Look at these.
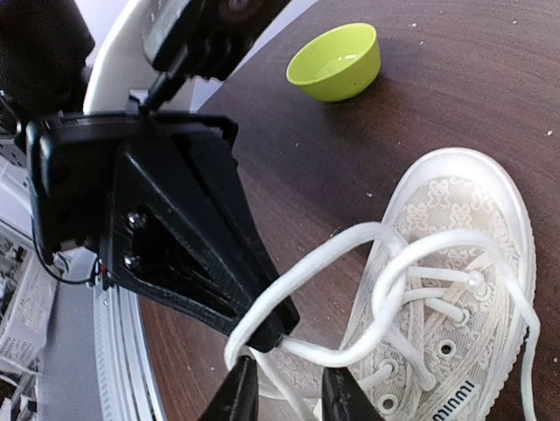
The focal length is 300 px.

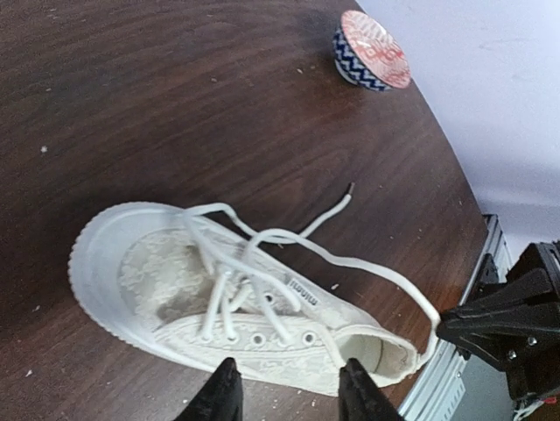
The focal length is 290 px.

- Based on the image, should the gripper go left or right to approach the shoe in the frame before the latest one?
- right
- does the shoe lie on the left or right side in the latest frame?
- left
